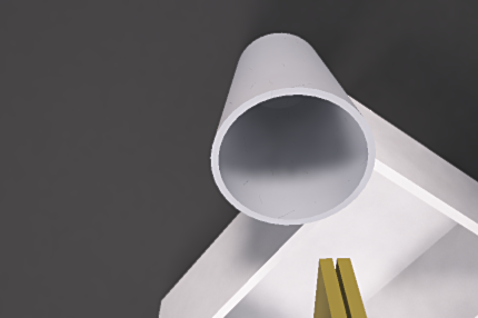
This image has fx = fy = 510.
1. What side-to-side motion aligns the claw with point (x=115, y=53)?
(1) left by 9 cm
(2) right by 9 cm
1
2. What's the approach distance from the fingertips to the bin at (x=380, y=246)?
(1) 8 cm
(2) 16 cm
2
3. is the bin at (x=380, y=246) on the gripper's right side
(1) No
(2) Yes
2
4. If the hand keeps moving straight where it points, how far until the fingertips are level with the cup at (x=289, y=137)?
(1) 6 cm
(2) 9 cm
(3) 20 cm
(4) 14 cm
4
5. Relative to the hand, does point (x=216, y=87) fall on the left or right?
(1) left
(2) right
1
